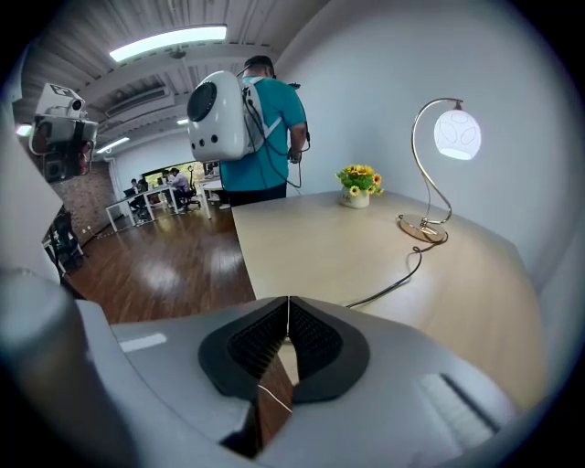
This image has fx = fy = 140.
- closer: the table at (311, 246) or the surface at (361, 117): the table at (311, 246)
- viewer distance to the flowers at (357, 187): 43.9 cm
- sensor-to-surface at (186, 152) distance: 340.5 cm
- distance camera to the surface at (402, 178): 70.3 cm
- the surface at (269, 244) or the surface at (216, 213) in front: the surface at (269, 244)
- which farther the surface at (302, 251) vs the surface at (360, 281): the surface at (302, 251)
